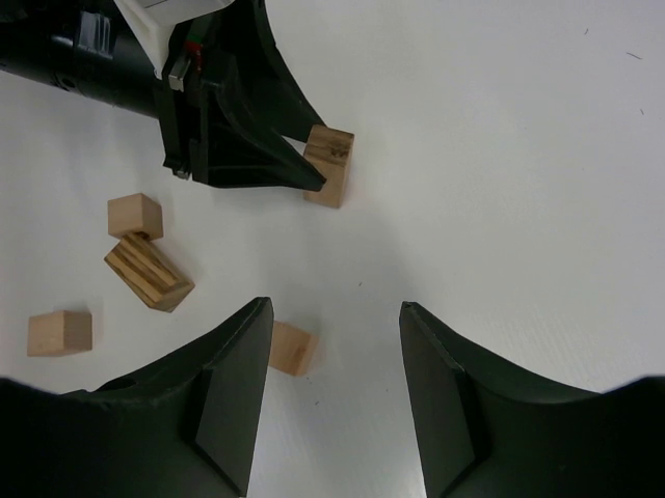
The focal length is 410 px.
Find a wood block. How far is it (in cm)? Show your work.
Location: (139, 264)
Opposite edges: (118, 242), (179, 303)
Apparent span = √((179 − 118)² + (303 − 242)²) = 86 px
Physical span ≈ 6.5 cm
Distance = focal length × physical span ÷ apparent span = 410 × 6.5 ÷ 86 = 31.0 cm
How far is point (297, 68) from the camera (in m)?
0.365
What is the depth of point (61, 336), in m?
0.297
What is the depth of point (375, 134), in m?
0.338
